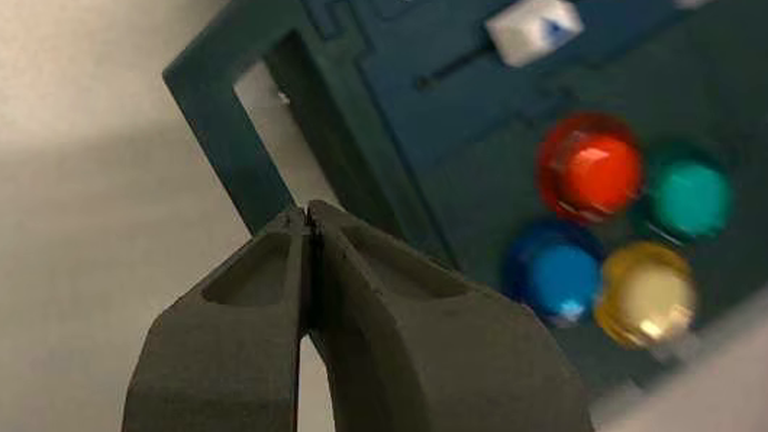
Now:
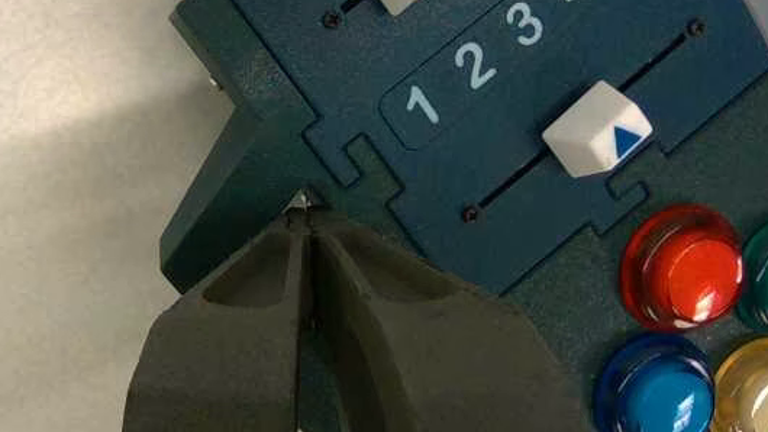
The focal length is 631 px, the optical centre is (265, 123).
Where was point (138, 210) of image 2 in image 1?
out of view
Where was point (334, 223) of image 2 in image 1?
on the gripper
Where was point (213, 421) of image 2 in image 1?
on the gripper
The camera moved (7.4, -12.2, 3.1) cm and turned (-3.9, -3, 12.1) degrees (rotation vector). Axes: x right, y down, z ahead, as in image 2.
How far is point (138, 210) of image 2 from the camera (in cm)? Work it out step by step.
Match in image 1: out of view, so can't triangulate
Depth by eye: about 21.7 cm
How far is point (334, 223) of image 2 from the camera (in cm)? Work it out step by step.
Match in image 1: it moves with the camera, so can't triangulate
Depth by eye: about 12.2 cm
